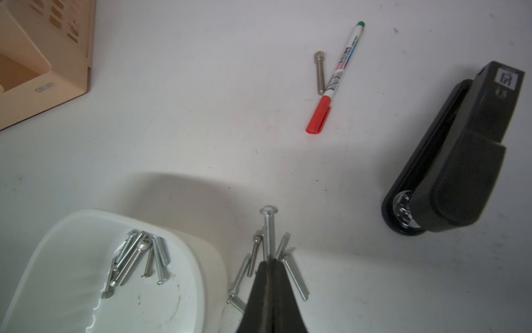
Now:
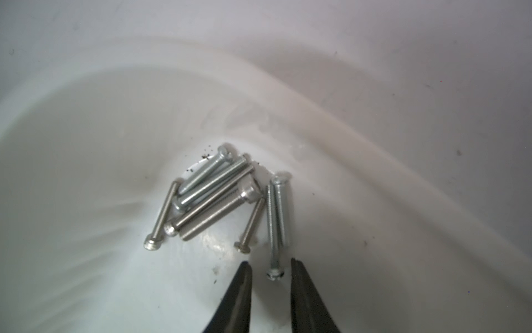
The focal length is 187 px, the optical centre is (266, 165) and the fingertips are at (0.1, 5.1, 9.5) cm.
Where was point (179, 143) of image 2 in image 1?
[109, 237]
